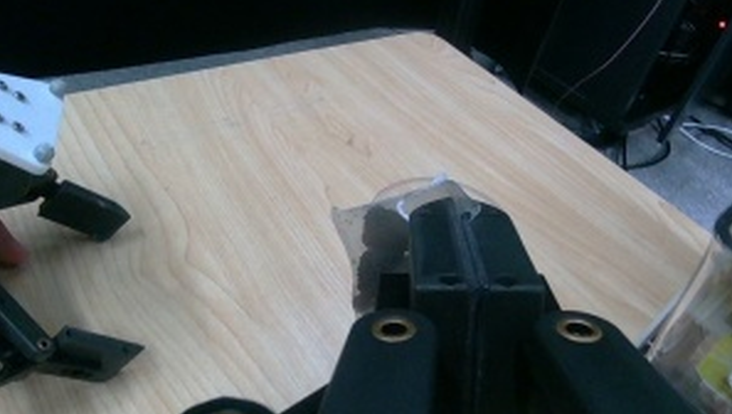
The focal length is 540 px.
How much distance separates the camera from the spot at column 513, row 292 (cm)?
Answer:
7.9 centimeters
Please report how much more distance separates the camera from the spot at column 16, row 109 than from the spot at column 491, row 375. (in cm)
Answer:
13.0 centimeters
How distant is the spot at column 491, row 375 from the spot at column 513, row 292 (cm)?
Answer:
1.4 centimeters
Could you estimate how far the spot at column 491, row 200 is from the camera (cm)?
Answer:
40.2 centimeters
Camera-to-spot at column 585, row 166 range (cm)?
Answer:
45.1 centimeters
